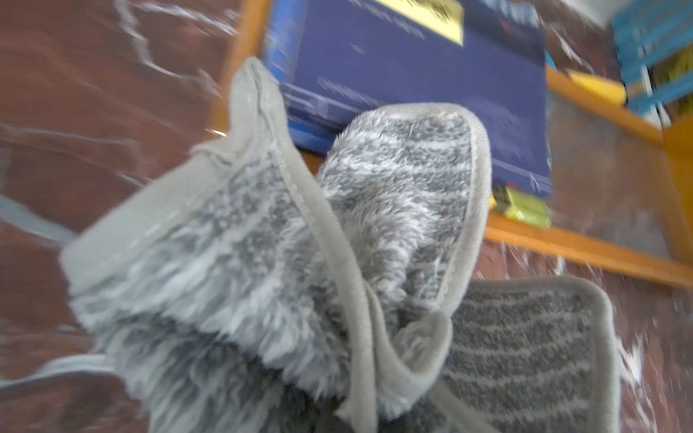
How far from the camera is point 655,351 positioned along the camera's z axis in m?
0.27

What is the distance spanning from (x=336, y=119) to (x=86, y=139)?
0.12 meters

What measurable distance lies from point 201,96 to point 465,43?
172mm

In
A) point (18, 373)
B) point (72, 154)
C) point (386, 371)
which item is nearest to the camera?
point (386, 371)

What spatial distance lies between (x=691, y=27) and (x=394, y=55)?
0.47 metres

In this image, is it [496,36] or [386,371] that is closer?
[386,371]

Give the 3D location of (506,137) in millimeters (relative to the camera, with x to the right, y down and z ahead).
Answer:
(108, -50, 200)

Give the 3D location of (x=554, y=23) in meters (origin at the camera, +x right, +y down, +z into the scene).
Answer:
(0.278, -0.241, 0.386)

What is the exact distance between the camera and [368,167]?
12.6cm

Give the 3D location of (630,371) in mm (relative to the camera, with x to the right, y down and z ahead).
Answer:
(237, 120, 249)

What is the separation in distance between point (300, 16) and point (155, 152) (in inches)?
3.91

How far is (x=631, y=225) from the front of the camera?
310 mm

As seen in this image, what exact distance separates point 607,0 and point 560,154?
0.34 m

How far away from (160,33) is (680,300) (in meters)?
0.51

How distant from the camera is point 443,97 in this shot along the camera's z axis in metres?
0.18

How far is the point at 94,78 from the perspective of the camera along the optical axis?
6.36 inches

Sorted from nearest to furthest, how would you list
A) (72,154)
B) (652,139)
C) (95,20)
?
(72,154)
(95,20)
(652,139)

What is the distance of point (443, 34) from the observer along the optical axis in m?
0.20

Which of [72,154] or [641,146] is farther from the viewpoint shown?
[641,146]

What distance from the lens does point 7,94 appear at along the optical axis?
14.7 cm

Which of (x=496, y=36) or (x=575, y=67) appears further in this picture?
(x=575, y=67)

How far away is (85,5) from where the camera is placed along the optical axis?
0.17 metres

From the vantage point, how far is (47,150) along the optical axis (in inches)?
5.76
